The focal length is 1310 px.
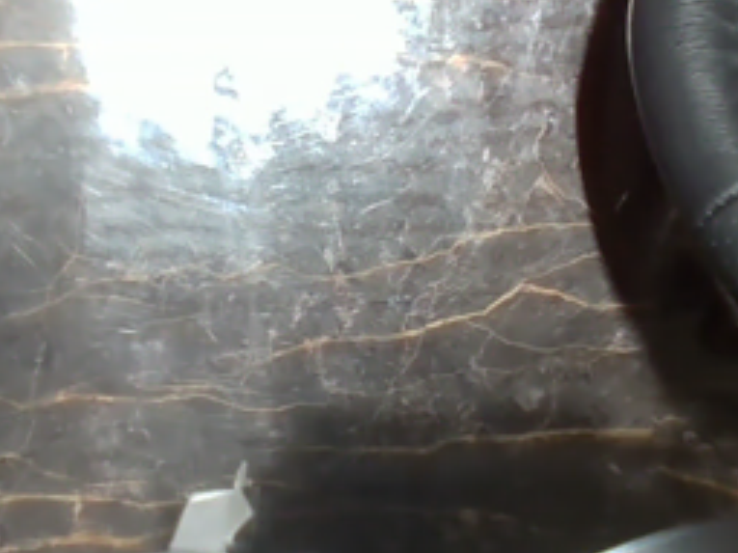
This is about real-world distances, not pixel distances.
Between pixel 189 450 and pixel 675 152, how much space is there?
192mm

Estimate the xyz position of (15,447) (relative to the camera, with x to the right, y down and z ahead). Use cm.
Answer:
(-11.5, 5.6, 42.6)

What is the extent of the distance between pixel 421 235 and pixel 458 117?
40mm

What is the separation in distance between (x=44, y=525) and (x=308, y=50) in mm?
177

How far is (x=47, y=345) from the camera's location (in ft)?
1.389

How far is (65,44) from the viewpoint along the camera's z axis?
1.361 feet

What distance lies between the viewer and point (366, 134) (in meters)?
0.424

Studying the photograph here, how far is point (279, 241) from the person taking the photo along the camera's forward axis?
425 millimetres

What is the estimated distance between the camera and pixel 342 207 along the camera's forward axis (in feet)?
1.395

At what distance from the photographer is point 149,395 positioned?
42.7 cm

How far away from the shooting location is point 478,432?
43.5 cm

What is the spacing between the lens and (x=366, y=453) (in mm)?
433

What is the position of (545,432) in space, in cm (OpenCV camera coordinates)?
(5.7, 5.1, 43.6)

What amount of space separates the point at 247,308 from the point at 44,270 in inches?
2.64

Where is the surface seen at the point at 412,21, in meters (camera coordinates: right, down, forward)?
(0.014, -0.082, 0.421)

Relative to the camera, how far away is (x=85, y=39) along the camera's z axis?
1.361 ft

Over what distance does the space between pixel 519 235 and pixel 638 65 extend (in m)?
0.105

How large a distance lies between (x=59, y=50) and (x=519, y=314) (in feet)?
0.565
